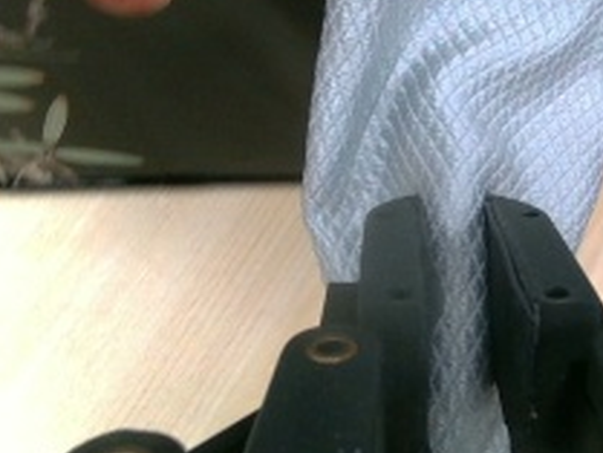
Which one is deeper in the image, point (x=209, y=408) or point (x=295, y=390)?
Point (x=209, y=408)
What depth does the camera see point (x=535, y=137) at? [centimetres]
10.3 cm
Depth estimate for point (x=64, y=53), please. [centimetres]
13.4 cm
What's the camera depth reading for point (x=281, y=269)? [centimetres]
18.6 cm
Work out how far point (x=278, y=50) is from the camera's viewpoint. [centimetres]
13.9 cm
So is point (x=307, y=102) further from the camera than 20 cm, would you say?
No
